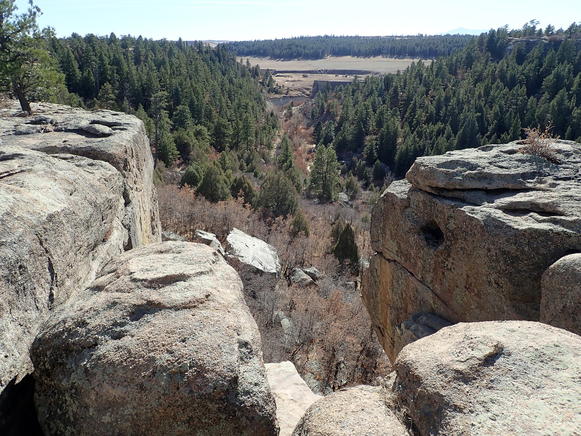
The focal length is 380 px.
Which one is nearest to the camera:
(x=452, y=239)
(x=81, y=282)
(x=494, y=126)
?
(x=81, y=282)

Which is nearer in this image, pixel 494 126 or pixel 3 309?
pixel 3 309

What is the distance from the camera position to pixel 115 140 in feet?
27.4

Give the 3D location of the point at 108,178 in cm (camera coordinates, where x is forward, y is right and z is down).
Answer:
(687, -332, -73)

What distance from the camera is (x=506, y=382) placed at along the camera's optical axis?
3.61 m

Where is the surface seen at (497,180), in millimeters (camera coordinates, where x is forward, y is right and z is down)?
(7969, 4364, -788)

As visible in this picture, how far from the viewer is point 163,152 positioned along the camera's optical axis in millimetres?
48438

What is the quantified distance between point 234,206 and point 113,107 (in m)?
32.7

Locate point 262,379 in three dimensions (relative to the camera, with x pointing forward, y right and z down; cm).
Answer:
(370, -27, 158)

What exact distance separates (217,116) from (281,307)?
54.2m

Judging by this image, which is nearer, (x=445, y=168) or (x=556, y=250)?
(x=556, y=250)

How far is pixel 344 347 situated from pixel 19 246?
732 inches

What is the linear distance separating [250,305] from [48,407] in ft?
59.8

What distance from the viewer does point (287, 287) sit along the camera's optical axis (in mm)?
27828

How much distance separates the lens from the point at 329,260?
33938mm

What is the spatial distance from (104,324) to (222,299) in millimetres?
1230

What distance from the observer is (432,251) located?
28.0 ft

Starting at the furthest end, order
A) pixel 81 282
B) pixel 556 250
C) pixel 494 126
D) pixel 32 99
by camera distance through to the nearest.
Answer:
1. pixel 494 126
2. pixel 32 99
3. pixel 556 250
4. pixel 81 282

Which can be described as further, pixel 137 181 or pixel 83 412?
pixel 137 181

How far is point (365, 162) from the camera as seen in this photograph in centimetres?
7762

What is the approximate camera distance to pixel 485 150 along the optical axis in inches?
383

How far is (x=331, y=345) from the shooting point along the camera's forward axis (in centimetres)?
2014

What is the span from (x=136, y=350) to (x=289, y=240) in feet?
107
